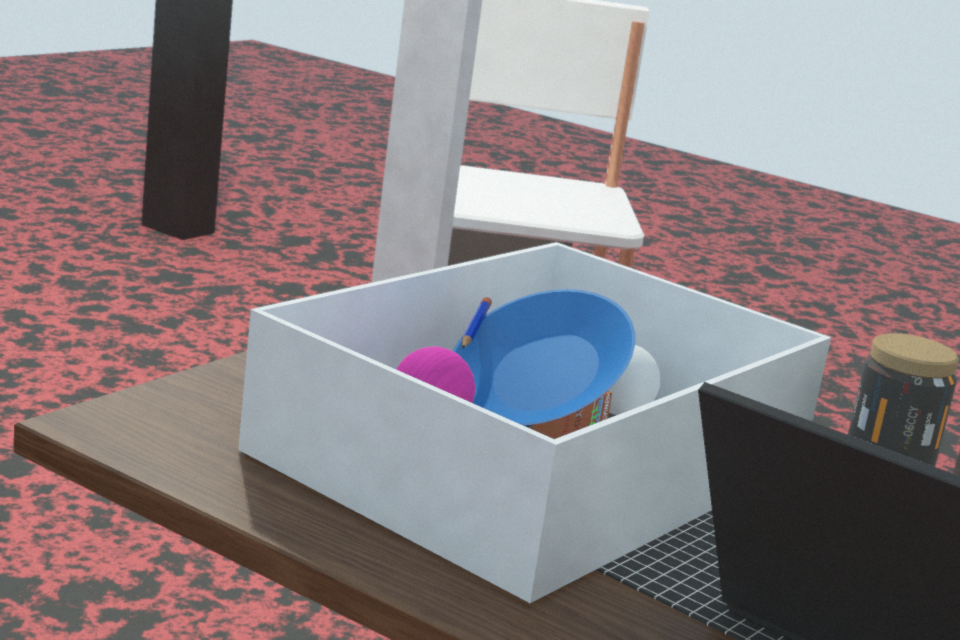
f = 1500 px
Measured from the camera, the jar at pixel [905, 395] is 1.25 metres away.
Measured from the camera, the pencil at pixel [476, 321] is 1.30 metres away.
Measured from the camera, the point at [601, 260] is 1.43 metres away.
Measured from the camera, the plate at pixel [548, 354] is 1.29 metres away.
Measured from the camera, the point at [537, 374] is 1.27 metres away.
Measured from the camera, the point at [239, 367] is 1.38 metres away.
